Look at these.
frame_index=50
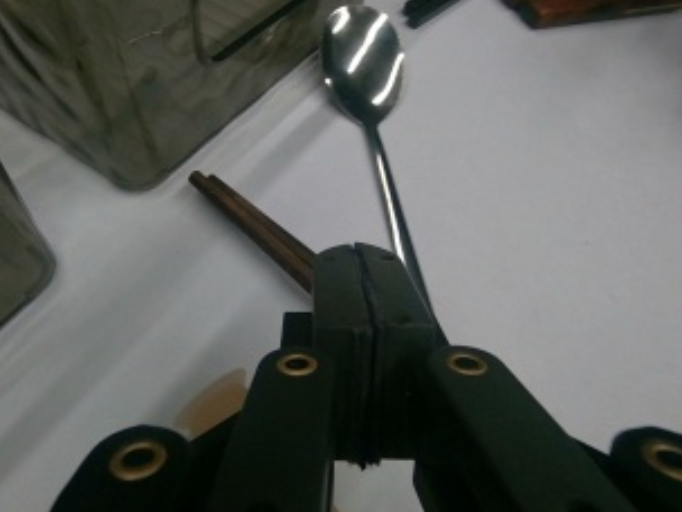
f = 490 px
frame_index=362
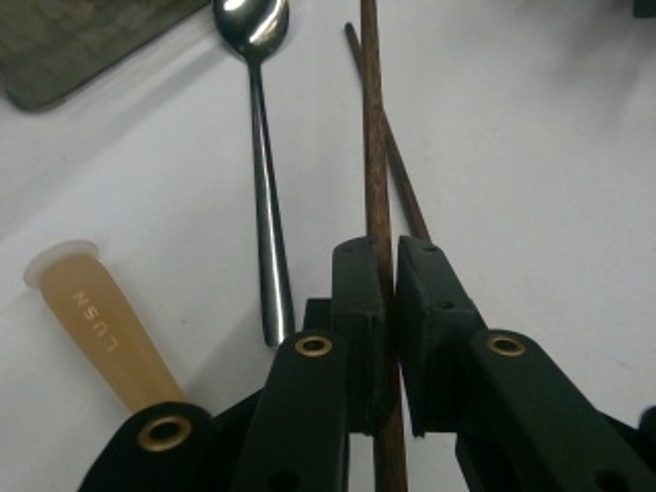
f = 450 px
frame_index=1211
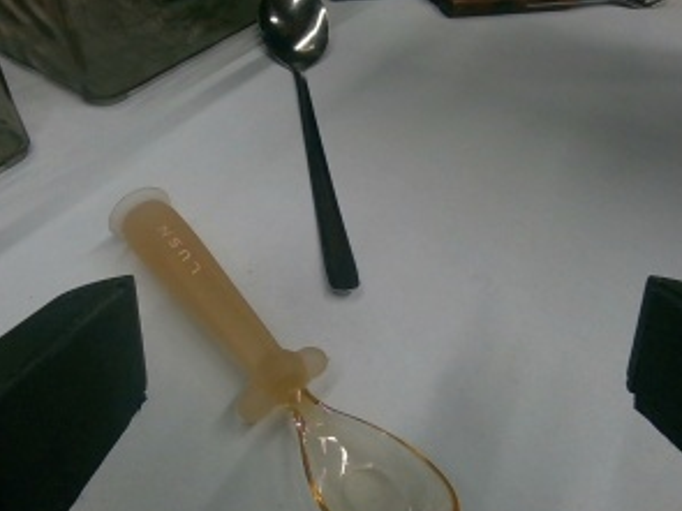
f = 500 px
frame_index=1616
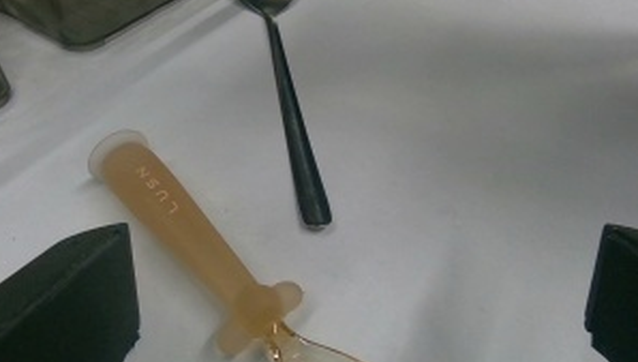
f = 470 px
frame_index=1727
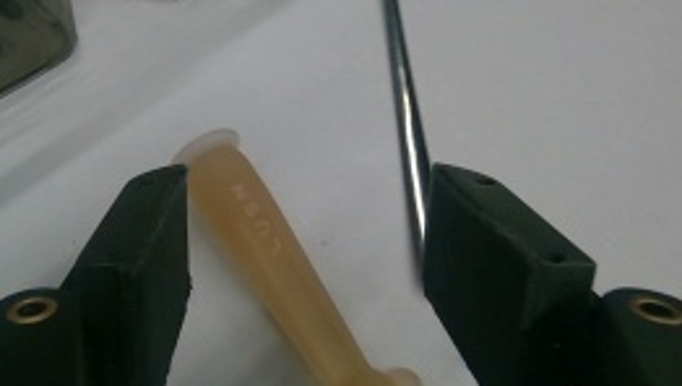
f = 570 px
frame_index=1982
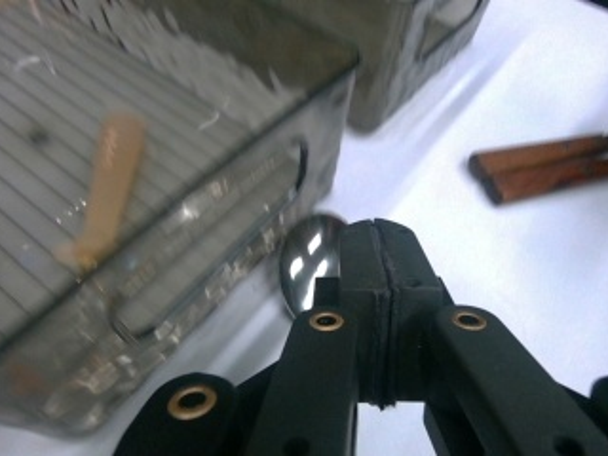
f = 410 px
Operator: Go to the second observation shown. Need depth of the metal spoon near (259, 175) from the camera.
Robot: about 0.174 meters
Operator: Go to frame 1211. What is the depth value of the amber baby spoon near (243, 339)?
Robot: about 0.138 meters
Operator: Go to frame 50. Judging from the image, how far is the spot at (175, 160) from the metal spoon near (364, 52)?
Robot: about 0.084 meters
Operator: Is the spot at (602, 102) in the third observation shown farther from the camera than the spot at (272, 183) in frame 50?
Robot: yes
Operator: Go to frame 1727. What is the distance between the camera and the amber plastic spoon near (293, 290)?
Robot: about 0.133 meters
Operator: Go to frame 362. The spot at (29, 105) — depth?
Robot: about 0.174 meters
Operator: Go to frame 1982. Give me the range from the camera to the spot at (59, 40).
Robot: about 0.255 meters
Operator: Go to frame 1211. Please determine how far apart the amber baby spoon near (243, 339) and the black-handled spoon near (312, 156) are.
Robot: about 0.094 meters
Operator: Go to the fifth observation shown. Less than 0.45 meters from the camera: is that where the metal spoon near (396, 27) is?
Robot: yes
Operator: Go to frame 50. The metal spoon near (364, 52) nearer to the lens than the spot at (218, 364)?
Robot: no
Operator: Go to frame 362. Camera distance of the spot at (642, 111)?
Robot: about 0.223 meters
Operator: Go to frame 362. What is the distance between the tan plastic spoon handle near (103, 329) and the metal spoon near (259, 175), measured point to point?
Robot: about 0.079 meters
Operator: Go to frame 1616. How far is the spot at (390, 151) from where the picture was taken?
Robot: about 0.190 meters
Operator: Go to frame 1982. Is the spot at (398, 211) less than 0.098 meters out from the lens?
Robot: no
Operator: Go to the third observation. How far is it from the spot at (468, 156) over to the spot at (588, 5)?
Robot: about 0.217 meters
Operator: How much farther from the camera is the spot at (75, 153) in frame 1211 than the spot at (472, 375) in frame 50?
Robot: 0.125 meters
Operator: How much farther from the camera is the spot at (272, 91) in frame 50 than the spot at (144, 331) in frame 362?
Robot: 0.065 meters
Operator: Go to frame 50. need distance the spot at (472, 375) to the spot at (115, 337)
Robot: about 0.106 meters
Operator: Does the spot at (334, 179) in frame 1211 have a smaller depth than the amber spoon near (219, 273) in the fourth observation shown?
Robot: no
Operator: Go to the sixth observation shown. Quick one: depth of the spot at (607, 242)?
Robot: about 0.206 meters
